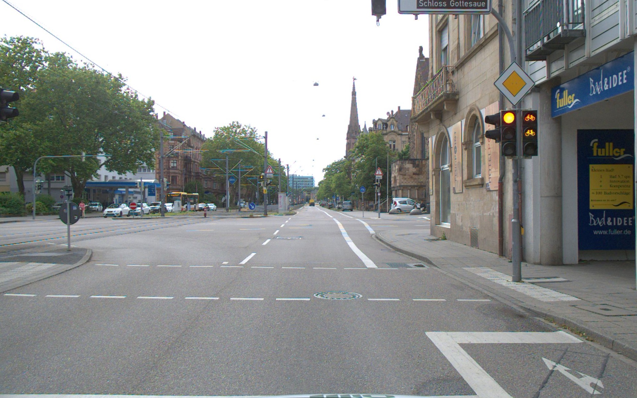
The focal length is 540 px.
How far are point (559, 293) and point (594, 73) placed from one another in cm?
437

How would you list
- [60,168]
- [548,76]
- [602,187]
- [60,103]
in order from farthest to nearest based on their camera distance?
[60,168] → [60,103] → [602,187] → [548,76]

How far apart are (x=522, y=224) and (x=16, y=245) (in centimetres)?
1527

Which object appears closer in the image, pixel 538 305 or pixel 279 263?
pixel 538 305

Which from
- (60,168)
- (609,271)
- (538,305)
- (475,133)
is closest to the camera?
(538,305)

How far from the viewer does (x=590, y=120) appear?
12.3 meters

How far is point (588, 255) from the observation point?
12688 mm

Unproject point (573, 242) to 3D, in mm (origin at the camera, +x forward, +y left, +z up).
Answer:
(12289, -5729, -1027)

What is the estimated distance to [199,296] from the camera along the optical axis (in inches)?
321

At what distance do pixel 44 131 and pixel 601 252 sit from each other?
6675cm

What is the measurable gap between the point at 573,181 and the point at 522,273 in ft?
9.14

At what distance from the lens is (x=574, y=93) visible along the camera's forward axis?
11.1m

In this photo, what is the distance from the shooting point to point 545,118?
40.1 feet

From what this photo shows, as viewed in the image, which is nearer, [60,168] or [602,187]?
[602,187]

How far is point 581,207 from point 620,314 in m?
6.22

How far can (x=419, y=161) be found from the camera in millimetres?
72281

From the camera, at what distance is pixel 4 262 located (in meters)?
11.8

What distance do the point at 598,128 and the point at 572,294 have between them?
17.8ft

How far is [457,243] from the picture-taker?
17.3m

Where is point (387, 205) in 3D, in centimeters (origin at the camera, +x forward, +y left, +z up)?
(7021, -831, -124)

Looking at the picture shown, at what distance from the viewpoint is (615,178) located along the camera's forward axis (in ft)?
40.5

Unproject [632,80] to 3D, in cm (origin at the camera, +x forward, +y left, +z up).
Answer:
(913, -526, 187)
